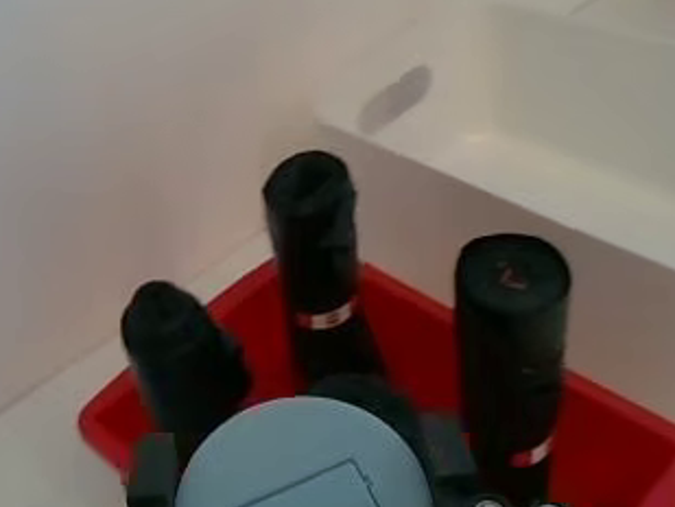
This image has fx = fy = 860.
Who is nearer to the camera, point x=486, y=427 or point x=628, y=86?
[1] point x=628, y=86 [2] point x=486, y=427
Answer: [2] point x=486, y=427
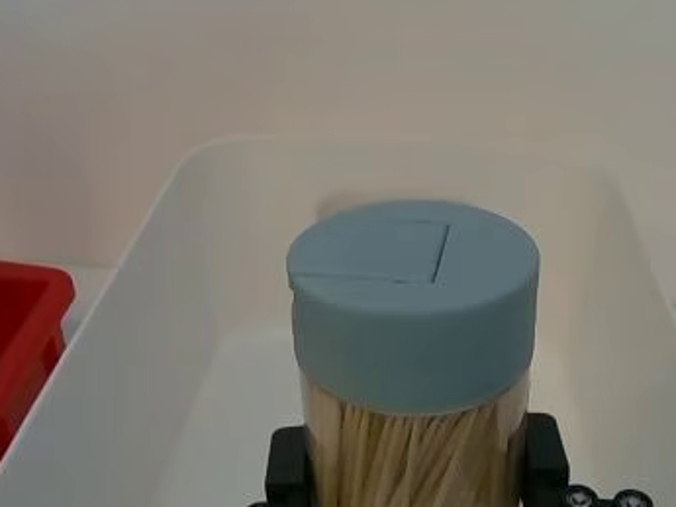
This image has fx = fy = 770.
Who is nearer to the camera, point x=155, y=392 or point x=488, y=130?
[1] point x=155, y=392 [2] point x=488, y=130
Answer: [1] point x=155, y=392
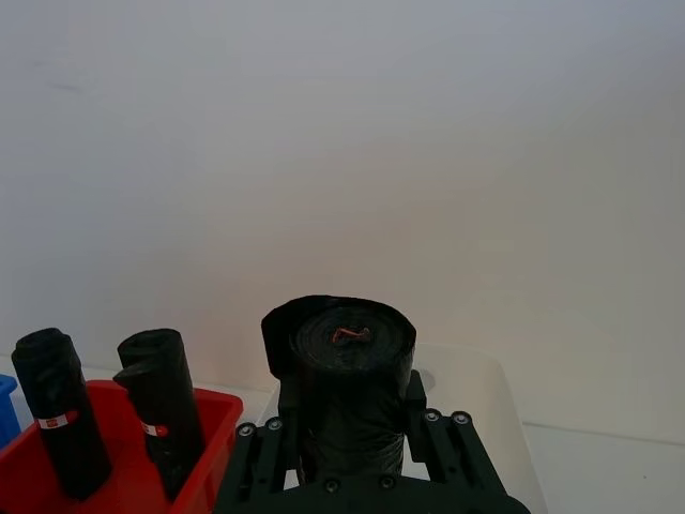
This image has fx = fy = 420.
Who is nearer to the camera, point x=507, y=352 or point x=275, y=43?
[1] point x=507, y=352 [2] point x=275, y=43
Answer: [2] point x=275, y=43
